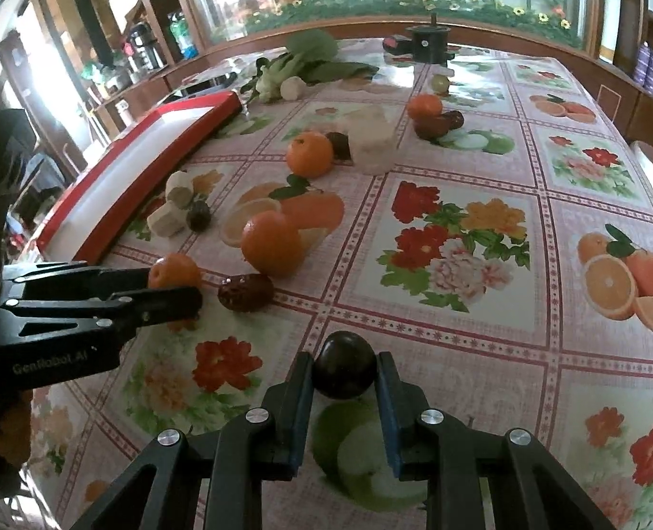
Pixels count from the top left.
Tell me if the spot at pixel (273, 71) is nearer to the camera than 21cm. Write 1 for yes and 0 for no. 0
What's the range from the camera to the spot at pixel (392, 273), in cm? About 15.8cm.
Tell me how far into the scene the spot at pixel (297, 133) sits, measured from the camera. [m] About 0.267m.
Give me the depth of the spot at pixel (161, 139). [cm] About 35.5cm.
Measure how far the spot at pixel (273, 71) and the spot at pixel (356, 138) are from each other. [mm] About 234mm.
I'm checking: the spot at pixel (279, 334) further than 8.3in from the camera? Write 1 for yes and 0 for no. 0
